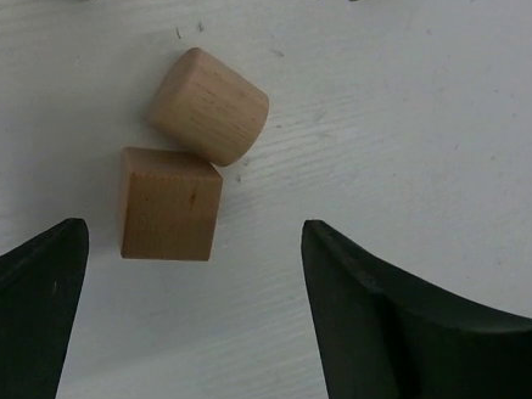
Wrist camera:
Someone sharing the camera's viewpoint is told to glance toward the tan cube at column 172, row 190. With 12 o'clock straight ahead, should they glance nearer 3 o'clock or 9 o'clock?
9 o'clock
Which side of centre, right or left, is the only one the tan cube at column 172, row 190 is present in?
left
